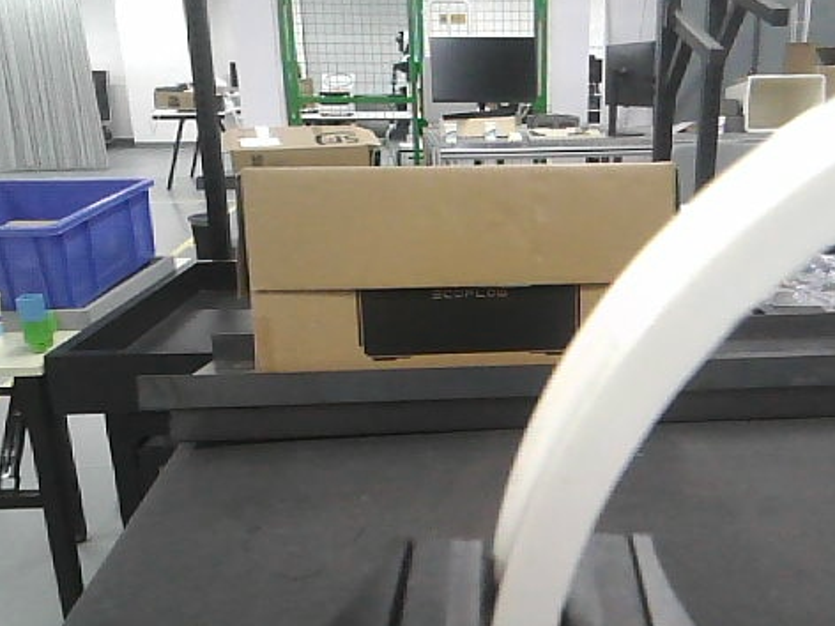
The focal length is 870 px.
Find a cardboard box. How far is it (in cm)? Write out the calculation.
Location: (485, 262)
Edges: (459, 166), (461, 364)
Span in pixels = √((461 − 459)² + (364 − 166)²) = 198 px
Actual span ≈ 21.7 cm
Depth = focal length × actual span ÷ span in pixels = 870 × 21.7 ÷ 198 = 95.3 cm
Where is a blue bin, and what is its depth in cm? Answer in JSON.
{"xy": [61, 239], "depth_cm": 146.5}
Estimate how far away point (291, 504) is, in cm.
83.5
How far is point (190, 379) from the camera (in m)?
0.929
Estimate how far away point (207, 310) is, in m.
1.731
